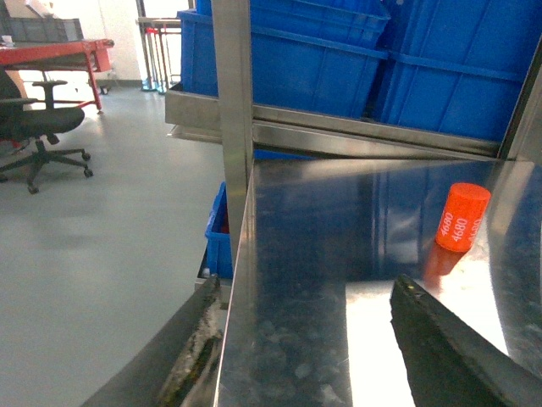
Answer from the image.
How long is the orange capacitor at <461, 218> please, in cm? 9 centimeters.
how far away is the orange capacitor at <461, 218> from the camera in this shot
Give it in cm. 44 centimeters.
